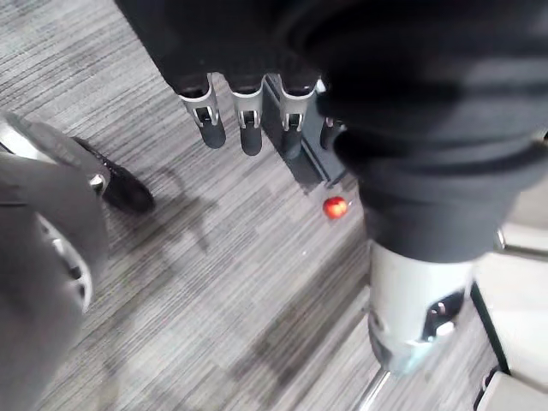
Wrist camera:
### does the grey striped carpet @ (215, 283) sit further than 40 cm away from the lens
yes

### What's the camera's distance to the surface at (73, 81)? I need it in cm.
49.6 cm

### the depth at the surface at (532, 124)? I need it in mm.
62 mm

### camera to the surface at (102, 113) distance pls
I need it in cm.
51.8 cm

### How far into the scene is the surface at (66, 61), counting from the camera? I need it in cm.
48.9 cm

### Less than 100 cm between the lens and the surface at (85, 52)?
yes

